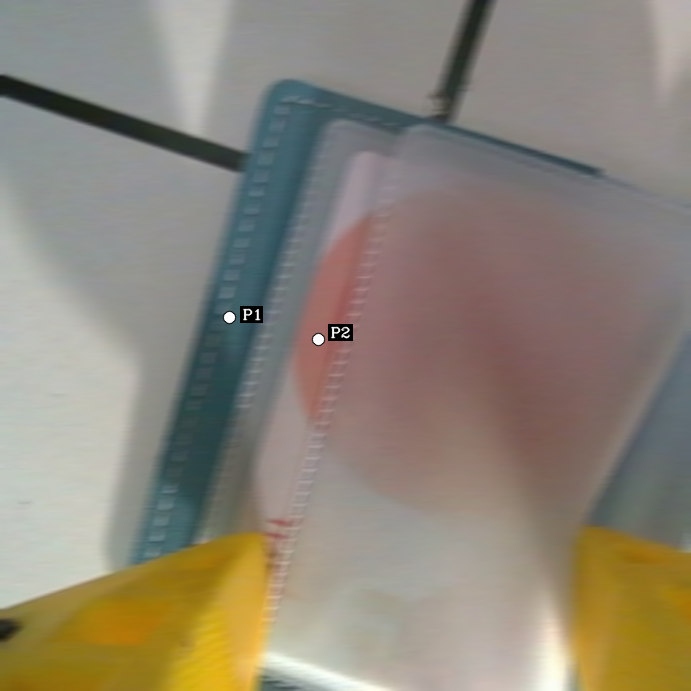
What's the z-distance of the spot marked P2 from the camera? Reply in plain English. It's about 0.085 metres away.
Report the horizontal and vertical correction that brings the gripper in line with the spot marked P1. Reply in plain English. 0.032 metres to the left and 0.034 metres up to line up with the spot marked P1.
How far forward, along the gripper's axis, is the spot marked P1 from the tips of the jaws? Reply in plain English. 0.023 metres ahead.
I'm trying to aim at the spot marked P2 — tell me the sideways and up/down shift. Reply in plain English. 0.014 metres to the left and 0.036 metres up, roughly.
